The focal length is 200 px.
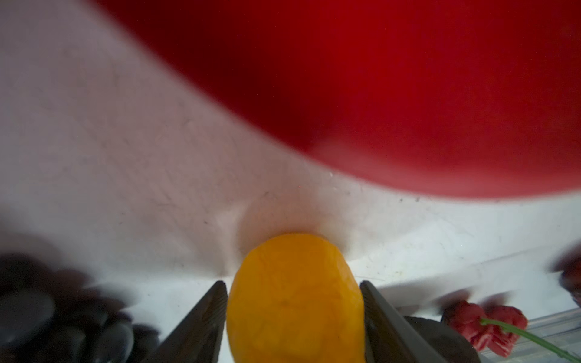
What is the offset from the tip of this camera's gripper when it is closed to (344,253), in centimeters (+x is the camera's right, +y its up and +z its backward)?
(2.7, 1.5, -1.0)

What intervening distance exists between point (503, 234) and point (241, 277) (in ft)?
0.45

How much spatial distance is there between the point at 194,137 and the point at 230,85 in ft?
0.07

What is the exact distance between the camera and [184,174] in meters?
0.07

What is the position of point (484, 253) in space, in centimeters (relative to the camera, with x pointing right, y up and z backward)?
(11.1, -4.0, -11.6)

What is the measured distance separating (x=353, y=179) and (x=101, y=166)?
90 mm

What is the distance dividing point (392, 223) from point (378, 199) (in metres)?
0.02

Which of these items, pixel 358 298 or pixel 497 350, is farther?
pixel 497 350

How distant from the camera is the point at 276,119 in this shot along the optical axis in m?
0.07

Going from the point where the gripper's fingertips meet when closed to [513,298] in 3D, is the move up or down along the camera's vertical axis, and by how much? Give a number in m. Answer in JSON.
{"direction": "down", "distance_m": 0.032}

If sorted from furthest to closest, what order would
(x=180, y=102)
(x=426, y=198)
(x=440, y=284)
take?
(x=440, y=284) → (x=426, y=198) → (x=180, y=102)

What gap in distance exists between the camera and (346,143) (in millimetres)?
73

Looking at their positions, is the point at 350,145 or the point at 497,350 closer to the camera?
the point at 350,145

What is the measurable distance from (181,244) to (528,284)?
8.81 inches

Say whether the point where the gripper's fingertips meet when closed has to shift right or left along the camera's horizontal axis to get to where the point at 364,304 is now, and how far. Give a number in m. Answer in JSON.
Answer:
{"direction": "right", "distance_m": 0.031}

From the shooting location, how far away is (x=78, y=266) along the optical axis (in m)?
0.09

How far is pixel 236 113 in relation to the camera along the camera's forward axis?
0.06 m

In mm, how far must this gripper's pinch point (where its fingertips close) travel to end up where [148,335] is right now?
92

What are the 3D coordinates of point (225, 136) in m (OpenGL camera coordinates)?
(-0.022, 0.013, -0.068)

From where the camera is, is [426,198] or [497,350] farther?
[497,350]

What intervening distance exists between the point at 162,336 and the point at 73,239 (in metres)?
0.08

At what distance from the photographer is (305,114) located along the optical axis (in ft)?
0.22

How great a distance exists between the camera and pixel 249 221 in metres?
0.09

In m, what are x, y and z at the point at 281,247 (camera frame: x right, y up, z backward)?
(-0.004, -0.025, -0.079)

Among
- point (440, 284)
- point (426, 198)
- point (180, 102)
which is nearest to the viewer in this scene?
point (180, 102)

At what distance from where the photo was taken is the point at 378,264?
0.11 m

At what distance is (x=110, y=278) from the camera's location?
0.10 m
